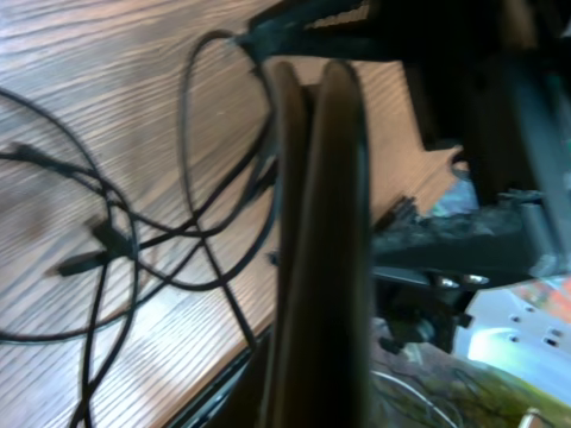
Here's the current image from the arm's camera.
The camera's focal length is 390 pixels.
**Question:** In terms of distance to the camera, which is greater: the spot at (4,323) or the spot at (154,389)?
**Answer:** spot at (154,389)

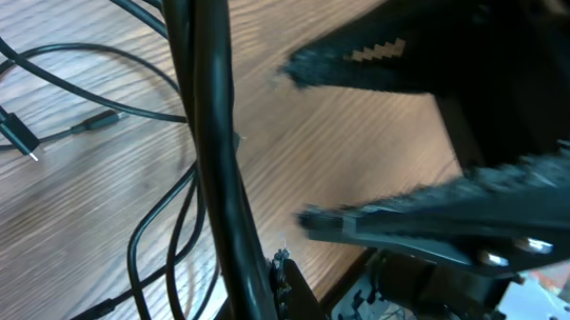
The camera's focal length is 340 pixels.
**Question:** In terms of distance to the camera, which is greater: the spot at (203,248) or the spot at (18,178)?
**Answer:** spot at (203,248)

